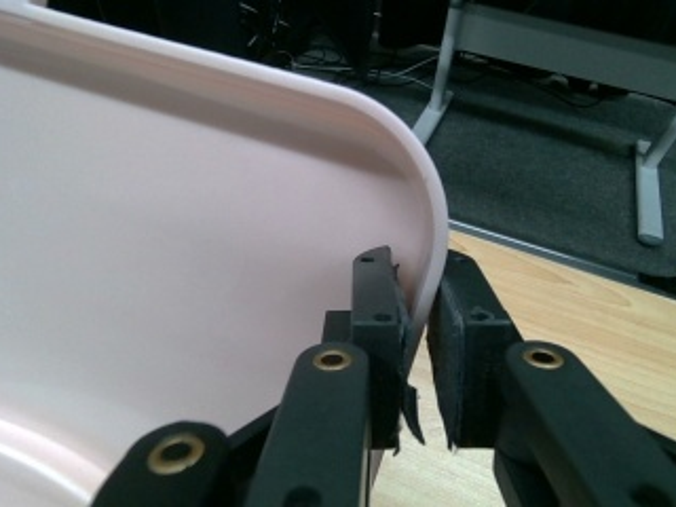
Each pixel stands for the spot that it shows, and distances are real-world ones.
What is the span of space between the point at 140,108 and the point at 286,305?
81mm

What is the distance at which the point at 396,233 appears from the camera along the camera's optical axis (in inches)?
4.94

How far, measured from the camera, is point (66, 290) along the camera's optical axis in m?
0.18

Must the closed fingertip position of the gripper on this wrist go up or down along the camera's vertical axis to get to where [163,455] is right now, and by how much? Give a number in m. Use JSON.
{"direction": "down", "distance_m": 0.016}

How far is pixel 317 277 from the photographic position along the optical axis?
0.14 m

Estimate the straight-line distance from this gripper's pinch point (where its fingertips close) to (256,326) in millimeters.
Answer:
66

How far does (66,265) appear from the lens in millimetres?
179

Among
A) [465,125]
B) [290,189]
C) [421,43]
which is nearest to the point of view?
[290,189]

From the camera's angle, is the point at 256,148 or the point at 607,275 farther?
the point at 607,275

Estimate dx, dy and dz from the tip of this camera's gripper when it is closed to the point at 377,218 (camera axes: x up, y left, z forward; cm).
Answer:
(1.8, 0.6, 1.8)

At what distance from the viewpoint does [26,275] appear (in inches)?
7.27

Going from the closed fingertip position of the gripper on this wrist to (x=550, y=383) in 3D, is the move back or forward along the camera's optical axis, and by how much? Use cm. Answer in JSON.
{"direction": "back", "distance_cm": 4.9}

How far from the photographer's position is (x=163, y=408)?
174 mm

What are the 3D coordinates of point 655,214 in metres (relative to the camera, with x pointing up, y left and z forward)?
(0.117, -0.951, 1.295)

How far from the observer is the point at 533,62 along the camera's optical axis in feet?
4.61

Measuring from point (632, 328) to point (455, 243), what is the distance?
15.6 centimetres

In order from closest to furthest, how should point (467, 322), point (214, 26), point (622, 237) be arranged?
point (467, 322) < point (622, 237) < point (214, 26)

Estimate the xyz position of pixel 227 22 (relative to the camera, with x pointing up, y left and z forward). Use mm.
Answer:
(707, 336, 1425)

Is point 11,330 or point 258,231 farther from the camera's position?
point 11,330

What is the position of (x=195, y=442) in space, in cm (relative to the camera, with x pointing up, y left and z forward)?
(-2.4, 1.8, 5.9)

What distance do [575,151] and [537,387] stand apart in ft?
5.63

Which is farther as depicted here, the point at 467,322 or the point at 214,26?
the point at 214,26

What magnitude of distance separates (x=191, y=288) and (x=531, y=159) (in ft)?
5.08

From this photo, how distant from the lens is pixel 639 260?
122.4 centimetres

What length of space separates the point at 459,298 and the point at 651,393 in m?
0.32

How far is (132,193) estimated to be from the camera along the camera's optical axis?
166 mm

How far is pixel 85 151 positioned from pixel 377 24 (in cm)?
187.9
